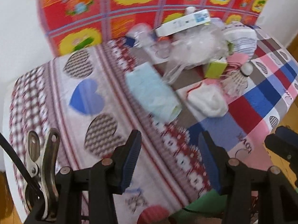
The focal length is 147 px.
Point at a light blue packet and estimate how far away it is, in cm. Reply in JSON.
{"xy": [151, 93], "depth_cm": 25.7}
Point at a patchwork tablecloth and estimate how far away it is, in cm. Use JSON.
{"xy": [258, 105], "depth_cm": 32.0}
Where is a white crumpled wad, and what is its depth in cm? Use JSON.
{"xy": [208, 101], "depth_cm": 26.1}
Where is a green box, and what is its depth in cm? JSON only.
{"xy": [215, 69], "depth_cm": 30.7}
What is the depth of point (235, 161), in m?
0.075
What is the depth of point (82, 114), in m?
0.230
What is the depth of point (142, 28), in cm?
34.3
